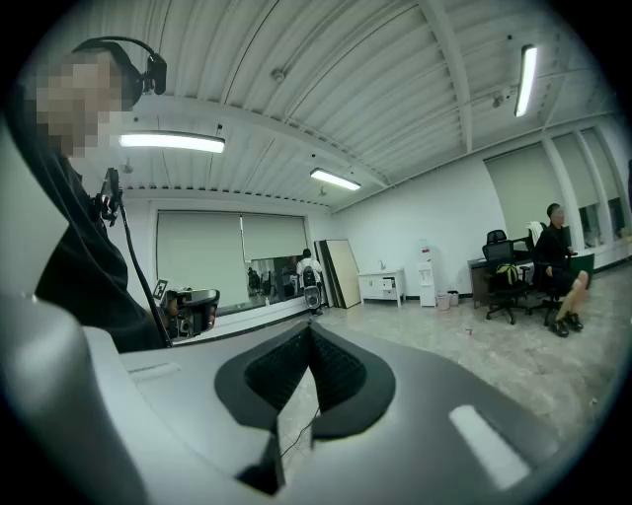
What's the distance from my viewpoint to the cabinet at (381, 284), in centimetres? 298.1 cm
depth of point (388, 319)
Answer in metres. 2.385 m
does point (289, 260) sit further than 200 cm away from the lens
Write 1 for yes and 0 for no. 1
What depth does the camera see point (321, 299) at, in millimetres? 3325 mm
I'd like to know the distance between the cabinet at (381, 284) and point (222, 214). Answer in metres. 3.767 m
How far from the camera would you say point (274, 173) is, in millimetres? 2534 mm
